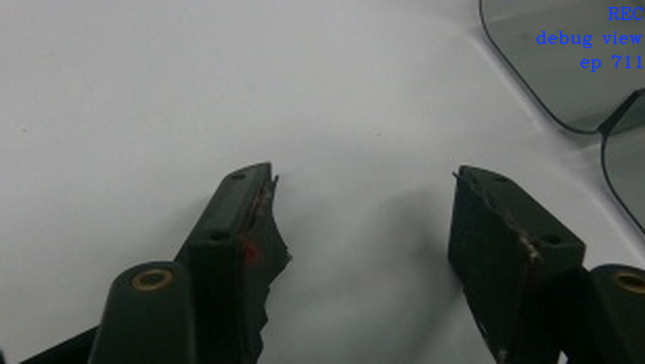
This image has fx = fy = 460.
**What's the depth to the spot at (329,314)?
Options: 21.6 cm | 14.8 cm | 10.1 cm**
10.1 cm

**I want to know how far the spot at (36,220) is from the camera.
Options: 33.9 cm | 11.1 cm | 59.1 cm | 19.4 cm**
11.1 cm

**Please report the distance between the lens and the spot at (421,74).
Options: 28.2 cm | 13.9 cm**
13.9 cm

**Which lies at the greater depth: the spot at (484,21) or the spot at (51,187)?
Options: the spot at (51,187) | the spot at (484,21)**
the spot at (484,21)

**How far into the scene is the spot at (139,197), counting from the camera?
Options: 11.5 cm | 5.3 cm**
11.5 cm

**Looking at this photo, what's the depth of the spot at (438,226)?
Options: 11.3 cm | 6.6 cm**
11.3 cm

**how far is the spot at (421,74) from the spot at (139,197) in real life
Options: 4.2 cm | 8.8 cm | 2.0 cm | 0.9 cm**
8.8 cm

